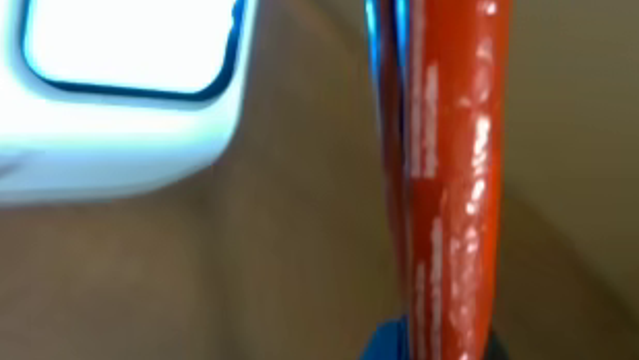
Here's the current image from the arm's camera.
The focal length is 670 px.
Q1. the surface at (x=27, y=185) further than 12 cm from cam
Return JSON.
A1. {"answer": true}

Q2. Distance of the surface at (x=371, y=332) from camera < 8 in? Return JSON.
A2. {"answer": false}

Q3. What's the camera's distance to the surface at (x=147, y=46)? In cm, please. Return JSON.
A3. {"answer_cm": 20.8}

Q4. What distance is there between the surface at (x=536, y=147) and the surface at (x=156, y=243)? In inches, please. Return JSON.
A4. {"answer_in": 10.9}

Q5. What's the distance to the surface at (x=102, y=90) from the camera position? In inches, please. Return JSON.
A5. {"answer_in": 7.9}

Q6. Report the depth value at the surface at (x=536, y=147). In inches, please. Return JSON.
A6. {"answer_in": 17.9}

